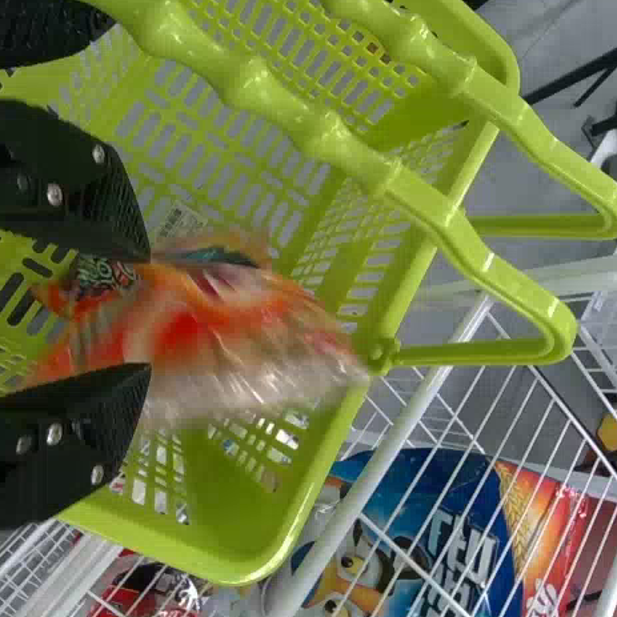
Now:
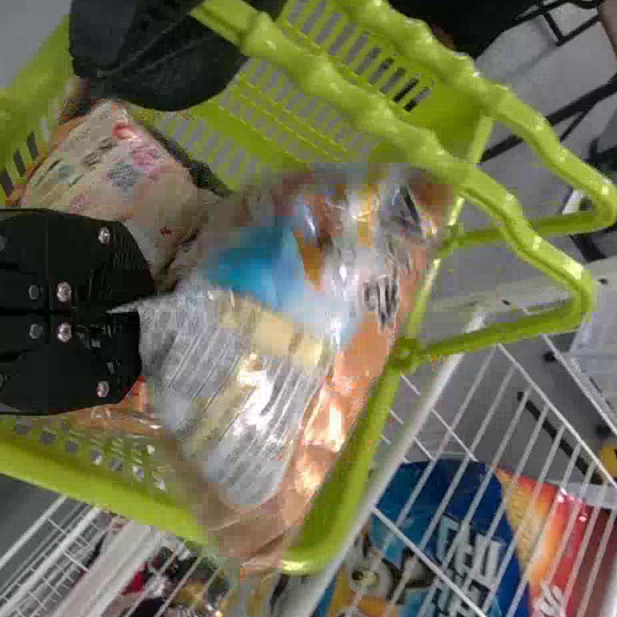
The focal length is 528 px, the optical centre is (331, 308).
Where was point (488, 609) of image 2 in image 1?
[478, 609]
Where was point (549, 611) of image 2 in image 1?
[542, 610]
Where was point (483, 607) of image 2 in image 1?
[474, 606]
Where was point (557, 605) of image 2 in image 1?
[551, 604]
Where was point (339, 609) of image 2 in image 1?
[326, 596]
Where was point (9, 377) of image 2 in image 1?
on the gripper
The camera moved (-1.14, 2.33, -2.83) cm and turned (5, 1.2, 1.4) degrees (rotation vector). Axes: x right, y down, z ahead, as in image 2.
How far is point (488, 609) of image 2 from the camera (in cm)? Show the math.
In image 1: (478, 609)
Lens distortion: small
With the camera's turn undone = (478, 609) rotated by (-5, -1.2, -1.4) degrees = (482, 668)
Shift in y = 668 - 609 = 59 px
Pixels from centre = 668 - 308 = 360 px
Depth = (focal length × move down - pixels from centre × move ahead) / shift = (528 × 2.33 - 360 × (-2.83)) / 59 = (1230.24 - (-1018.8)) / 59 = 2249.04 / 59 = 38.1 cm
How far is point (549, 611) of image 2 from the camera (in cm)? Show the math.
In image 1: (542, 610)
Lens distortion: small
With the camera's turn undone = (542, 610) rotated by (-5, -1.2, -1.4) degrees = (549, 666)
Shift in y = 666 - 611 = 55 px
Pixels from centre = 666 - 308 = 358 px
Depth = (focal length × move down - pixels from centre × move ahead) / shift = (528 × 2.33 - 358 × (-2.83)) / 55 = (1230.24 - (-1013.14)) / 55 = 2243.38 / 55 = 40.8 cm
